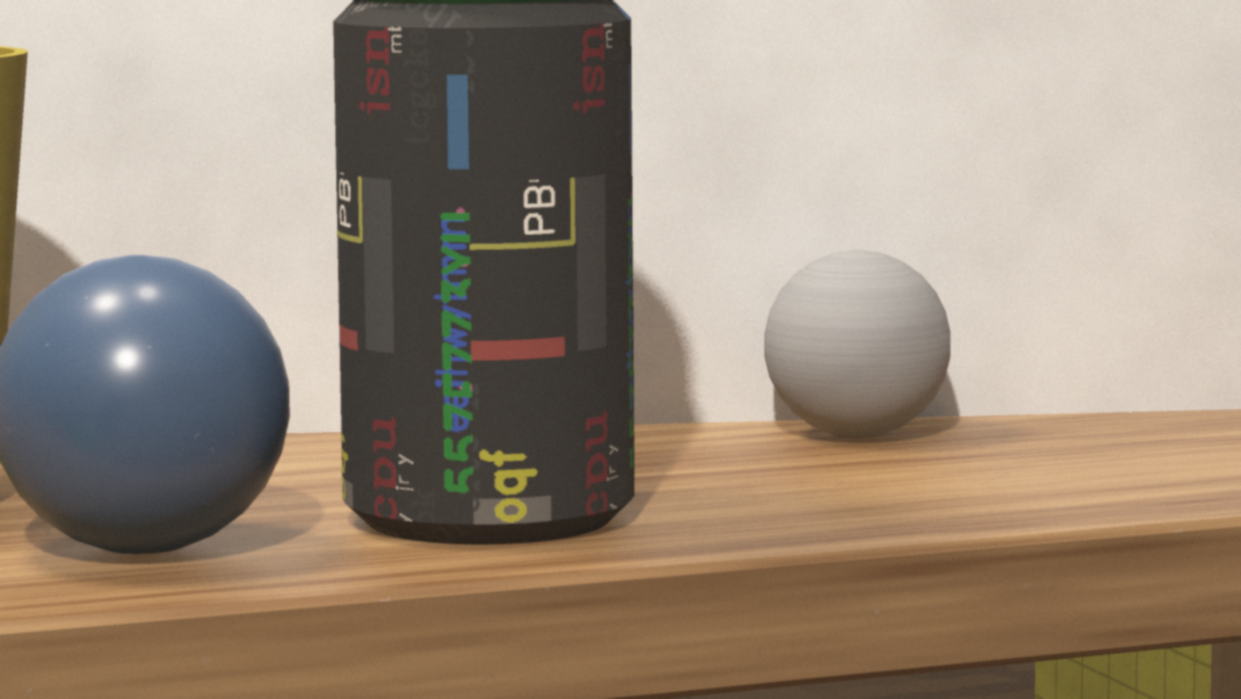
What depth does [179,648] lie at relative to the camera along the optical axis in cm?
71.4

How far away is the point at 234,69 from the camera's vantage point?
2.969ft

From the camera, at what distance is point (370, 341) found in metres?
0.773

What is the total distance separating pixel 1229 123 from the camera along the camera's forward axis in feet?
3.068

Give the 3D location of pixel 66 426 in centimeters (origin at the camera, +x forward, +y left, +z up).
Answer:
(73.5, 11.9, -1.6)

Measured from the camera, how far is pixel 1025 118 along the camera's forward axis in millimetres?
929

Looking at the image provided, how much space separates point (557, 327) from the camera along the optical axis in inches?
30.15

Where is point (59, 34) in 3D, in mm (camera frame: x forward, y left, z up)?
(899, 147, 83)

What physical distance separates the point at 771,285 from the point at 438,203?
0.189 meters

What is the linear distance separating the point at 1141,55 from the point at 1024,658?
0.705ft

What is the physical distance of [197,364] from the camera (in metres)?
0.738

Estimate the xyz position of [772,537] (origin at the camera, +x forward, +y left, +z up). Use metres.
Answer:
(0.781, -0.035, -0.043)

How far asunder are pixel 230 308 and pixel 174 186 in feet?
0.533

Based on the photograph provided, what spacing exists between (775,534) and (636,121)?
172mm

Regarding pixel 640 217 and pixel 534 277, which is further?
pixel 640 217

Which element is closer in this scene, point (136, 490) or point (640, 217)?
point (136, 490)

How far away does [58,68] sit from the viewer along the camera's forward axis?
0.900 meters

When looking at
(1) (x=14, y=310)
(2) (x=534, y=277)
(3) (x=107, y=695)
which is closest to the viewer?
(3) (x=107, y=695)

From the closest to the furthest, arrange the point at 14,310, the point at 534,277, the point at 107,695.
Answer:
the point at 107,695 < the point at 534,277 < the point at 14,310

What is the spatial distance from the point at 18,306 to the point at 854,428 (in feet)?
0.733

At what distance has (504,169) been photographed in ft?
2.482

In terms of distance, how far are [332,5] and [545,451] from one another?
187mm

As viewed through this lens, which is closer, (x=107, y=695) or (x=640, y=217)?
(x=107, y=695)
